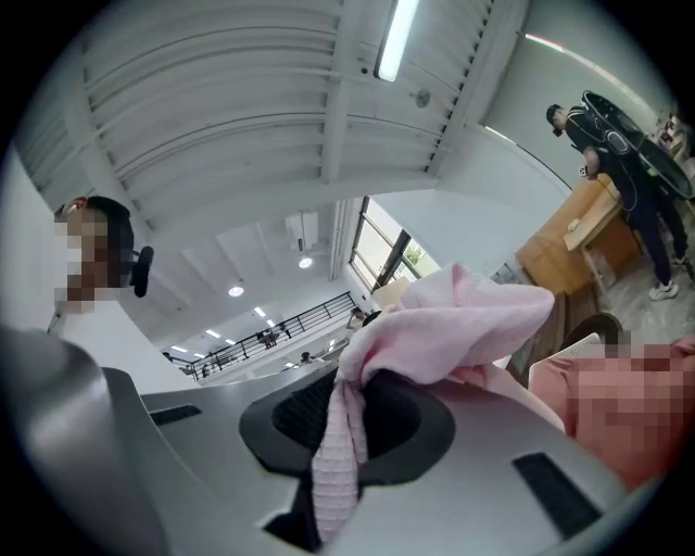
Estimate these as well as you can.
Work out whether the spot at pixel (393, 210) or the spot at pixel (335, 272) is the more distant one. the spot at pixel (335, 272)
what's the real distance the spot at pixel (205, 289) to the spot at pixel (425, 226) 7.18 meters
what is distance of the spot at pixel (474, 265) to the camera 2.56 meters
Where along the depth axis is the spot at pixel (401, 252), counting from the camera? 4.54 meters
From where this photo was taken, how far away is the spot at pixel (425, 226)? 3.20 meters
I'd like to know the distance between the spot at pixel (335, 272) and the spot at pixel (401, 252). 3.93 meters
I need the actual distance from the spot at pixel (231, 240) to the spot at pixel (393, 210), not the on-screen one. 4.63 meters
Estimate the distance between the camera and the spot at pixel (231, 240). 4.18 meters
